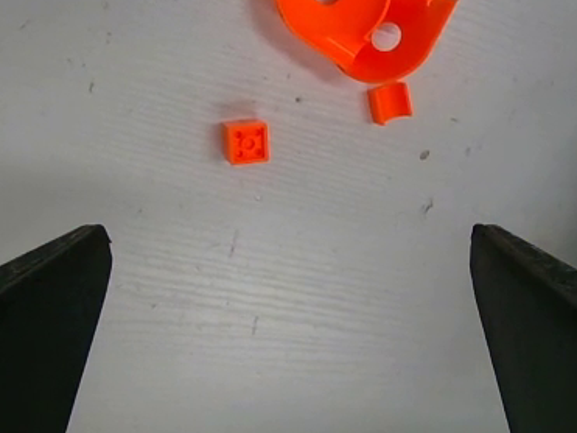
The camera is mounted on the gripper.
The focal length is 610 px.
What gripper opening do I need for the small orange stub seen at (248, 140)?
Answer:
1.8 cm
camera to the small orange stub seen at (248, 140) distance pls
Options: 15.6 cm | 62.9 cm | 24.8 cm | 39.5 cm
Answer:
24.8 cm
